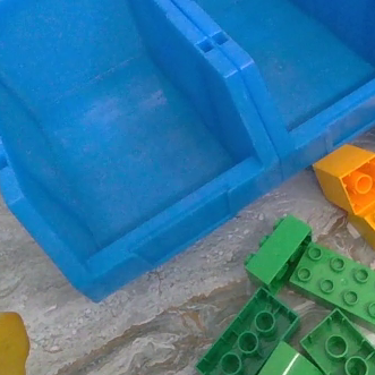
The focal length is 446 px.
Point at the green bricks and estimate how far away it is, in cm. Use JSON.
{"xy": [342, 283], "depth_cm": 28.1}
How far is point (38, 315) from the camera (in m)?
0.322
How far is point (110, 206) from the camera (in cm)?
35.9
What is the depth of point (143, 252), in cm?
28.4
